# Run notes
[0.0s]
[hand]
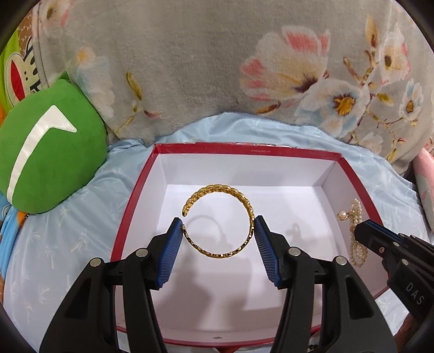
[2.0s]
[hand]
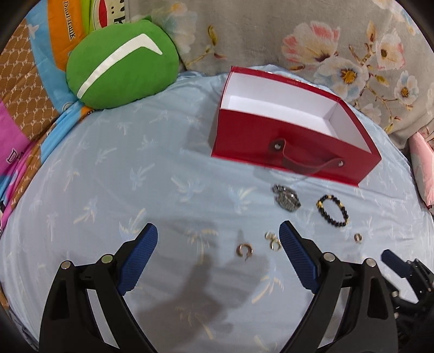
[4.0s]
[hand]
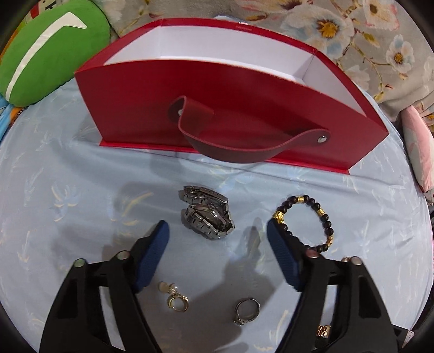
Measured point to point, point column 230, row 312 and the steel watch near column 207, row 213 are 3.2in apart.
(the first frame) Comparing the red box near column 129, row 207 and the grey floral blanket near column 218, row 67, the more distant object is the grey floral blanket.
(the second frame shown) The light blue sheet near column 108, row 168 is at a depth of 9.7in.
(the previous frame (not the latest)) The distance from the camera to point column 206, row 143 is 11.9in.
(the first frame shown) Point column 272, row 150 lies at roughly 9.8in from the camera.
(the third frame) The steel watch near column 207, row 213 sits 4.7in from the camera.
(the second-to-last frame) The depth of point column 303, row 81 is 17.6in.
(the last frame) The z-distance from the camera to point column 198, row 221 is 4.7in.
